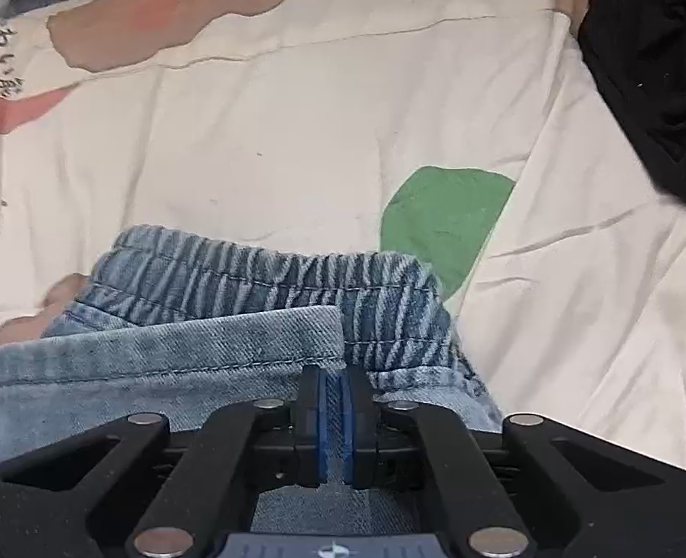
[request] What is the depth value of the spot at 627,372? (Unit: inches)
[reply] The camera is 8.6 inches from the spot at 627,372.
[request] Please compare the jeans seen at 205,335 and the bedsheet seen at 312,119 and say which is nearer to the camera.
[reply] It looks like the jeans is nearer.
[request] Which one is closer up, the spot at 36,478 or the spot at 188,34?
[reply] Closer: the spot at 36,478
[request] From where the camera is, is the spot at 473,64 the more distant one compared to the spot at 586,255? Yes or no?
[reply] Yes
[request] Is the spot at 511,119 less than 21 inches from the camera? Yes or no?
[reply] Yes
